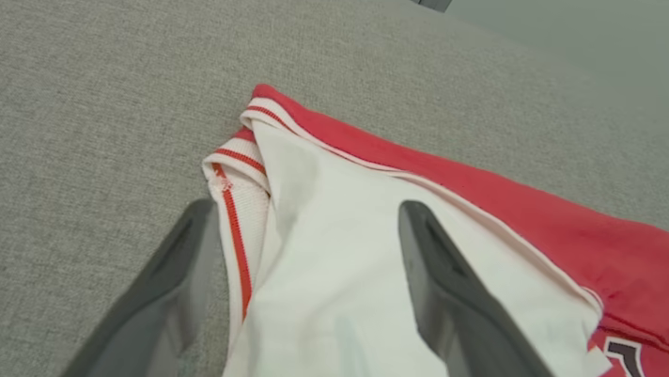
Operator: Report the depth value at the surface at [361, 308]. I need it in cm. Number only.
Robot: 15.0
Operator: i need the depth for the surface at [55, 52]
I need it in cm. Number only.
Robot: 19.6
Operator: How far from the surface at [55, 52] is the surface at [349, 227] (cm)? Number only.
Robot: 15.5
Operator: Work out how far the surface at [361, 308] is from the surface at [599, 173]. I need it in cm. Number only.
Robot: 21.6
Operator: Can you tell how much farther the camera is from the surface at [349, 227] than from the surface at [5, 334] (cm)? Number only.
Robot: 4.2
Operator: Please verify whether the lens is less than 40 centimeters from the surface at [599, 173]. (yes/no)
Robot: yes
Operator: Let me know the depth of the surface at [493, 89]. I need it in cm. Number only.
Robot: 31.4
